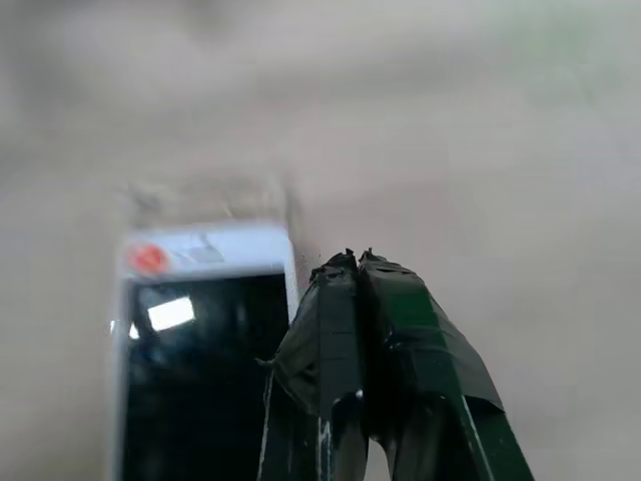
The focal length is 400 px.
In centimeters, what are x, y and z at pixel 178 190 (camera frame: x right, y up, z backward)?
(-5.2, 1.9, -15.1)

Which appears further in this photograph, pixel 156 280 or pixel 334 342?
pixel 156 280

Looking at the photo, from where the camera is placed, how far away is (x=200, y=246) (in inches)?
5.57

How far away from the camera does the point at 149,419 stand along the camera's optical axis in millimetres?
120

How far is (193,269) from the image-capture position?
0.138m

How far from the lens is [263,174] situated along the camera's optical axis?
6.13 inches

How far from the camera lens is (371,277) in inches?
3.06

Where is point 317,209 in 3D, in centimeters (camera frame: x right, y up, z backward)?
(0.1, 1.1, -15.1)

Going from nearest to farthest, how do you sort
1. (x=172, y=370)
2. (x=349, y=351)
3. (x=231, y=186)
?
(x=349, y=351), (x=172, y=370), (x=231, y=186)

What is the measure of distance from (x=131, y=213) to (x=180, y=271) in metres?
0.030

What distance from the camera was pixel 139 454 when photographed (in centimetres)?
11.5

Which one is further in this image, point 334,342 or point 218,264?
point 218,264

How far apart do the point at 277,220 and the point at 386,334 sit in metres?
0.091

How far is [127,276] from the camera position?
13.7 cm

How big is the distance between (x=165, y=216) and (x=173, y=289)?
2.8cm

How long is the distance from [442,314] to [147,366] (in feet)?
0.321

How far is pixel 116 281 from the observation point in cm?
13.6
